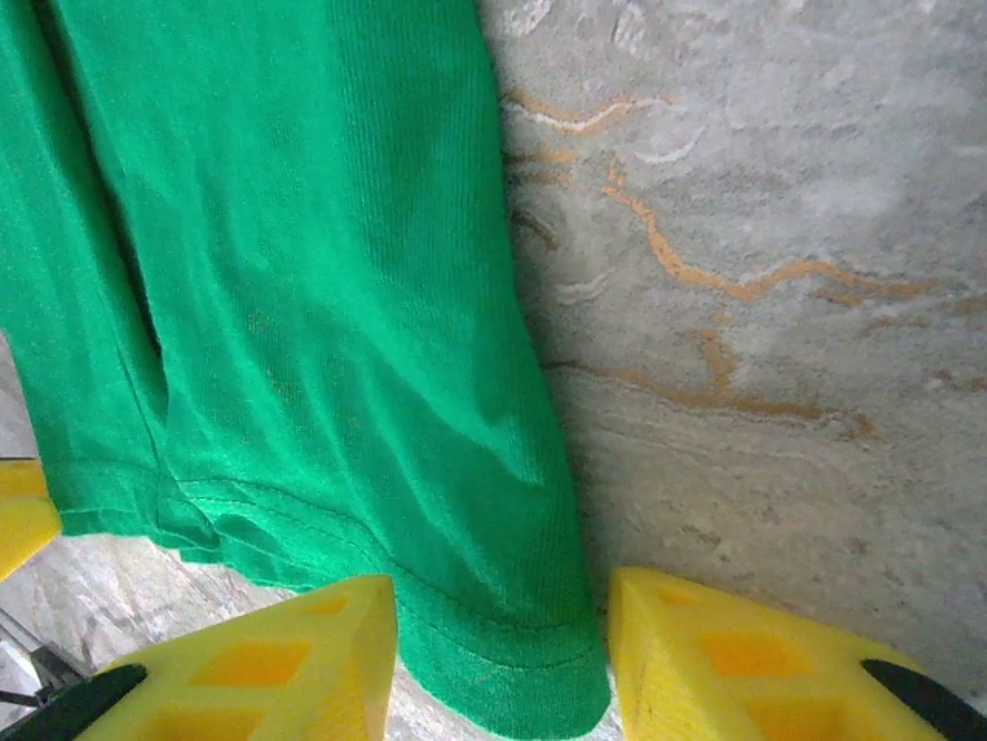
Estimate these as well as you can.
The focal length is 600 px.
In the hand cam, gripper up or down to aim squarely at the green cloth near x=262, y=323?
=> up
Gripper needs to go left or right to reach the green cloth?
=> left
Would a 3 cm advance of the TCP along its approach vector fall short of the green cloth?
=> yes
